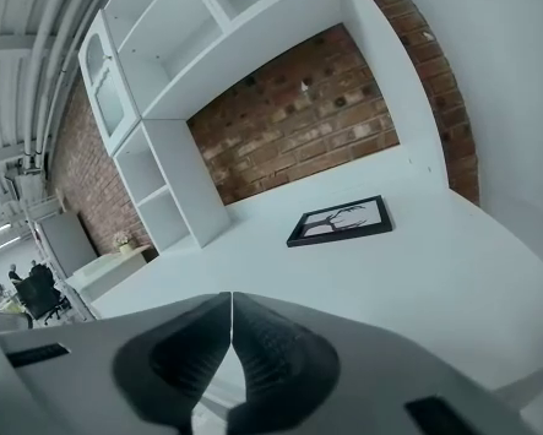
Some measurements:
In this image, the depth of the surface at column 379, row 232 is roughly 12.6 inches.
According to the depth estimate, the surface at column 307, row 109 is 24.5 inches from the camera.
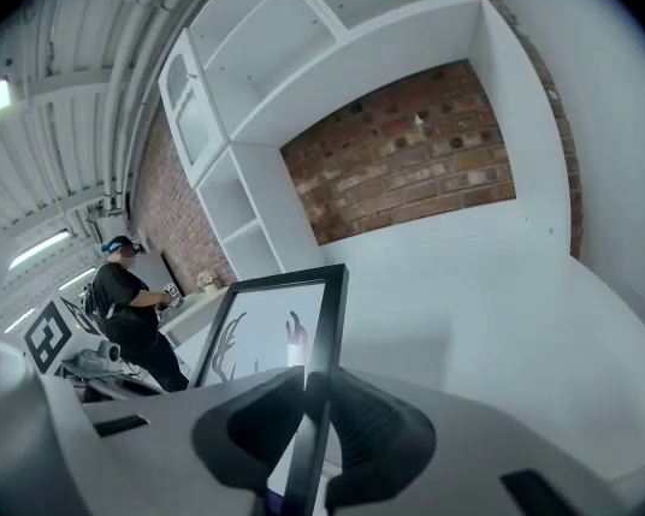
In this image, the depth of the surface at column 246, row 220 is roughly 30.8 inches.
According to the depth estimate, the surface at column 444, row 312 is 9.5 inches from the camera.
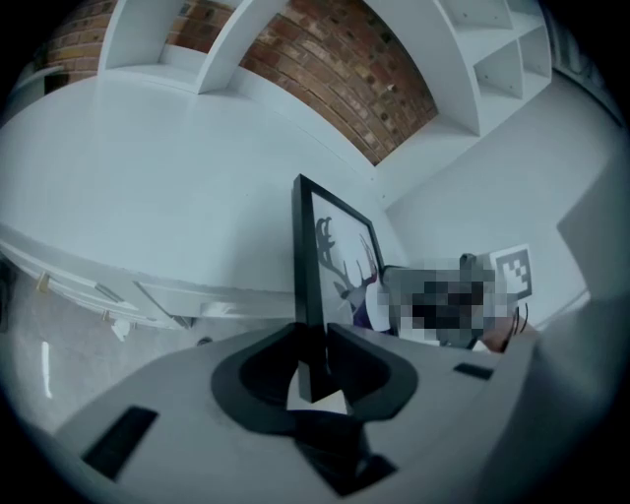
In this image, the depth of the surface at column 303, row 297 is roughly 4.3 inches.
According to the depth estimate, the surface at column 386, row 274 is 7.3 inches from the camera.
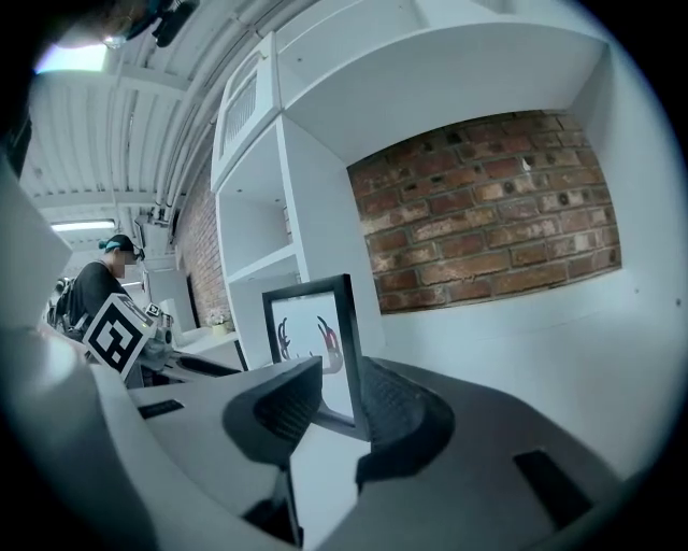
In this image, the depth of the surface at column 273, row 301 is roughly 9.0 inches.
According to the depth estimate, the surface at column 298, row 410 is 2.9 inches from the camera.
